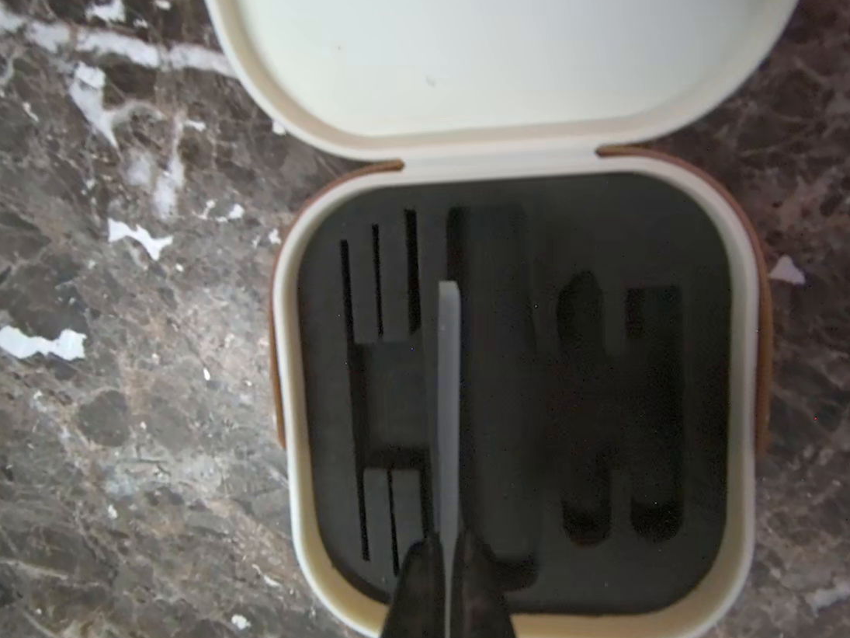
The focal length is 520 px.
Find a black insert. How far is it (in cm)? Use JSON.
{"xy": [588, 269], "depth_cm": 11.9}
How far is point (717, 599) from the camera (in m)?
0.119
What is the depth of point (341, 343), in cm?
12.5
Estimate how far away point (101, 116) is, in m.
0.141
